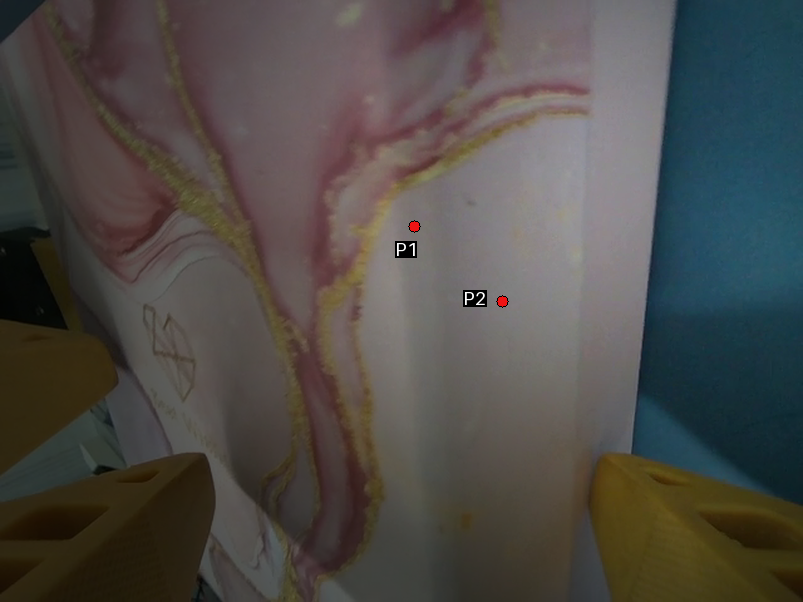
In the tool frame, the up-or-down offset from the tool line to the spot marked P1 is 5.6 cm up.
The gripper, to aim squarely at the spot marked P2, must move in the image up.
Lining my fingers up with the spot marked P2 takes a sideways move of 1.1 cm to the right.
